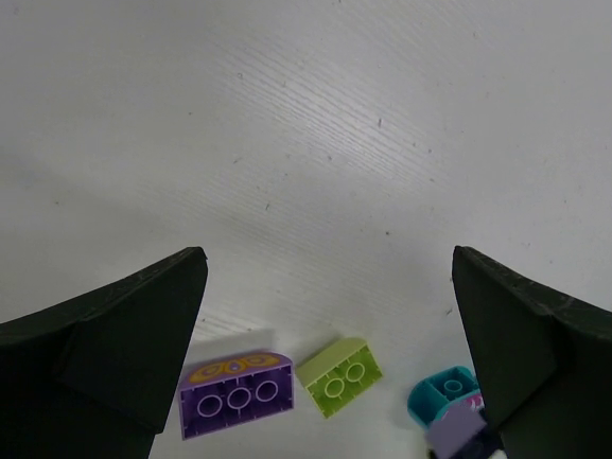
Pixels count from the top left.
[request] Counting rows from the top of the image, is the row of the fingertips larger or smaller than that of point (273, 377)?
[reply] smaller
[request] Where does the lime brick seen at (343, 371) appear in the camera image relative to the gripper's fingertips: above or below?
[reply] below
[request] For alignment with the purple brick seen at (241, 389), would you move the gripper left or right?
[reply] left
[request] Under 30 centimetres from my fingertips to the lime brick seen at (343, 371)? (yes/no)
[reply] yes
